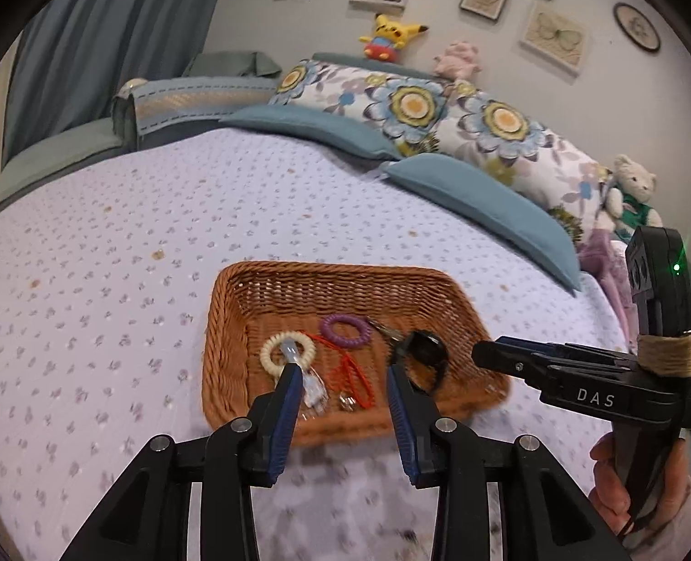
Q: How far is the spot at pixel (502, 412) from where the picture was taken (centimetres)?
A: 27.6 cm.
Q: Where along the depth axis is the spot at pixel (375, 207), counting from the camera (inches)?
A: 24.6 in.
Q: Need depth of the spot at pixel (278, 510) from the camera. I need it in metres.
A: 0.160 m.
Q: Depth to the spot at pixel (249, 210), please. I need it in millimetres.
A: 486 mm.
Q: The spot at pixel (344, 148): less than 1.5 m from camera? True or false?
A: True.
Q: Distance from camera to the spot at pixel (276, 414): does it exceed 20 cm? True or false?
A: False.
